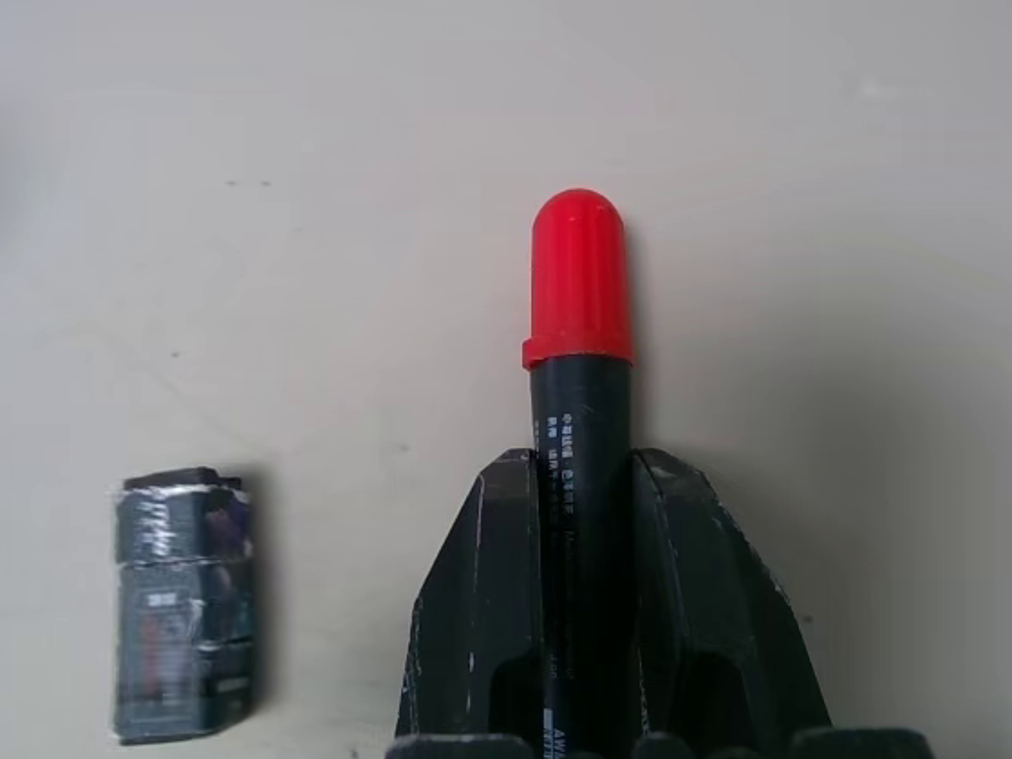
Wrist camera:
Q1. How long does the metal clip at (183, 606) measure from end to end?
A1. 0.043 meters

